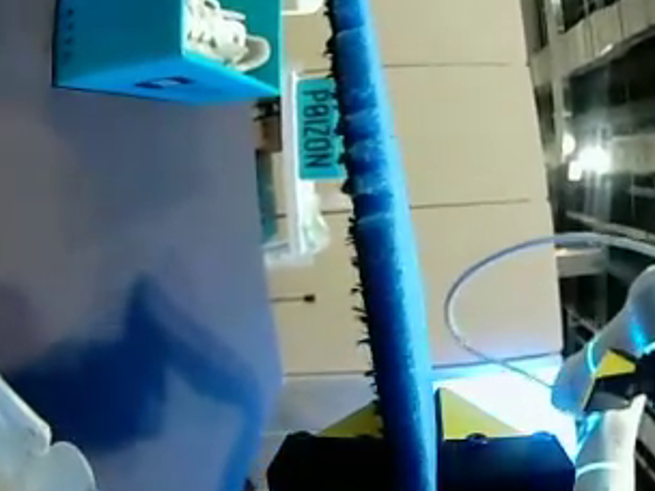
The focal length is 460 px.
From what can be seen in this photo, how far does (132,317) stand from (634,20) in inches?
250.39

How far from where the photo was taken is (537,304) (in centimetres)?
212.7

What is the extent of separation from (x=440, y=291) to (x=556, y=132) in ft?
17.77

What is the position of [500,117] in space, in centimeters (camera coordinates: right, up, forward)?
(91.1, 68.7, 223.5)

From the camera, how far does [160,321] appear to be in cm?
55.0

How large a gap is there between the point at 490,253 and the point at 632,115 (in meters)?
4.39

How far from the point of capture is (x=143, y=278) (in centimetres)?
51.7

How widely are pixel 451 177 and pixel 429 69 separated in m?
0.61

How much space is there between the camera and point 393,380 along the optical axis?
72 millimetres

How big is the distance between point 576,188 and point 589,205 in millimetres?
389

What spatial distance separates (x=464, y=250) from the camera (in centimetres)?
221.6

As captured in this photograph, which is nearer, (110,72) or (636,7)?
(110,72)

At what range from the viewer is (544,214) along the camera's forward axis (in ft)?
7.10

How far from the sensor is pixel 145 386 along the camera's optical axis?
0.49m

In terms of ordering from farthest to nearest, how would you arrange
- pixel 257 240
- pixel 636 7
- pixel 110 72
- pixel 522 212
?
pixel 636 7 → pixel 522 212 → pixel 257 240 → pixel 110 72

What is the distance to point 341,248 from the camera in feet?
7.24

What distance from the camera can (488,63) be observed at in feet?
7.37

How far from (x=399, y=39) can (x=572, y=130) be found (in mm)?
5143

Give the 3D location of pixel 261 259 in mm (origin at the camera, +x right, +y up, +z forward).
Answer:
(-150, -32, 1031)

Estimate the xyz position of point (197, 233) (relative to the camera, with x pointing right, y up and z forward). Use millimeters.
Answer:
(-204, 16, 688)

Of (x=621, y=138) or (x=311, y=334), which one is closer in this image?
(x=311, y=334)

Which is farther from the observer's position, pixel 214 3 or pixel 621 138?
pixel 621 138

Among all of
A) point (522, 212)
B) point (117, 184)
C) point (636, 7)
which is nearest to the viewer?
point (117, 184)
